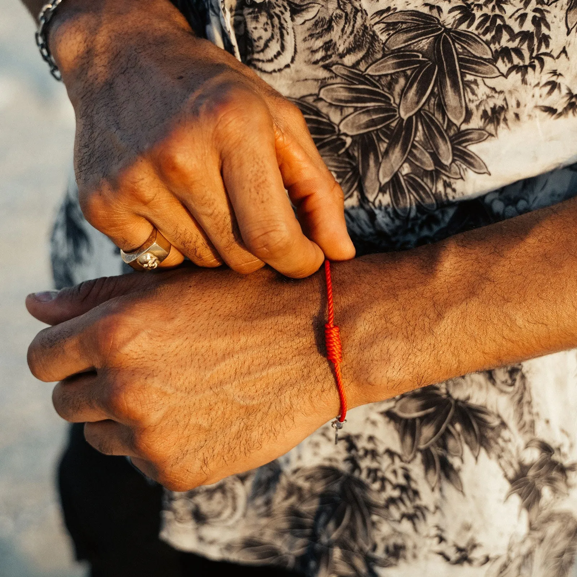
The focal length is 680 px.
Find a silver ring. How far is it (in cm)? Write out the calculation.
Position in the image: (148, 253)
Edge pixels: (126, 263), (168, 241)
Apparent span = √((168 − 126)² + (263 − 241)²) = 47 px
Real span ≈ 2.0 cm
Distance from the camera = focal length × real span ÷ apparent span = 680 × 2.0 ÷ 47 = 28.9 cm
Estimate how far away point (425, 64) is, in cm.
28.6
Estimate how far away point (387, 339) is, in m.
0.272
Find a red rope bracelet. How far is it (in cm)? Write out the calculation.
Position in the image: (333, 350)
Edge pixels: (326, 261), (337, 441)
Apparent span = √((337 − 326)² + (441 − 261)²) = 180 px
Real span ≈ 7.1 cm
Distance from the camera = focal length × real span ÷ apparent span = 680 × 7.1 ÷ 180 = 26.8 cm
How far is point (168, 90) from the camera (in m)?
0.261
